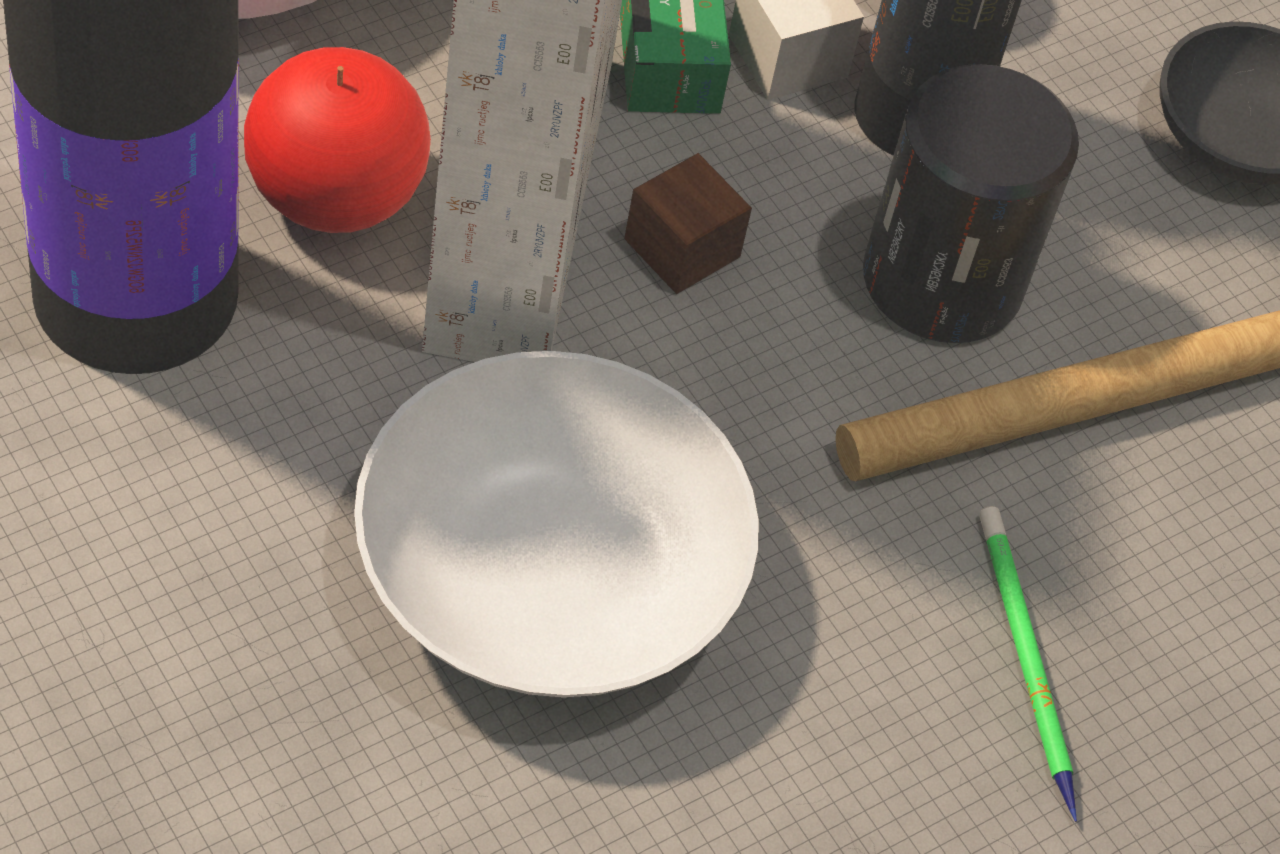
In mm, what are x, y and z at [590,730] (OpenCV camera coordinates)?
(-20, 121, 1152)

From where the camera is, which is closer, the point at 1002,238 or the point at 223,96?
the point at 223,96

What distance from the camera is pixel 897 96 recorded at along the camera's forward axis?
4.294 ft

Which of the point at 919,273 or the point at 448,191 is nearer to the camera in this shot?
the point at 448,191

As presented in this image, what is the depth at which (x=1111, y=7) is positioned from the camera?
1.41 meters

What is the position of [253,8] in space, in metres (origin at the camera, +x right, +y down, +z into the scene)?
(-0.173, -0.187, 1.289)

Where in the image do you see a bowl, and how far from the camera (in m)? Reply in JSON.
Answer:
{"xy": [556, 523], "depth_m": 1.200}

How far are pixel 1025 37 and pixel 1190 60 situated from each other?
0.08 meters

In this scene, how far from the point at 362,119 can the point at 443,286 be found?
0.08 m

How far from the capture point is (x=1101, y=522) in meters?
1.24

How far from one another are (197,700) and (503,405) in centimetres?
17.9

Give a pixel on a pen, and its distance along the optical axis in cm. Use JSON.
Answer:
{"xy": [1029, 654], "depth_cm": 118.5}

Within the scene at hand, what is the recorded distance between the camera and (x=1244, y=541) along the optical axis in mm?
1240

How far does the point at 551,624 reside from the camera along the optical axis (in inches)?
46.15

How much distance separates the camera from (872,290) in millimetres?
1282

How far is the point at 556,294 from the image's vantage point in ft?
3.93

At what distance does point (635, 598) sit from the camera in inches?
46.60

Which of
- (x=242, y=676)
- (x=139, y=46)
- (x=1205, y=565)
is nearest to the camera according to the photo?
(x=139, y=46)

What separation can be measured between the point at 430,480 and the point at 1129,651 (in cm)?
30.0
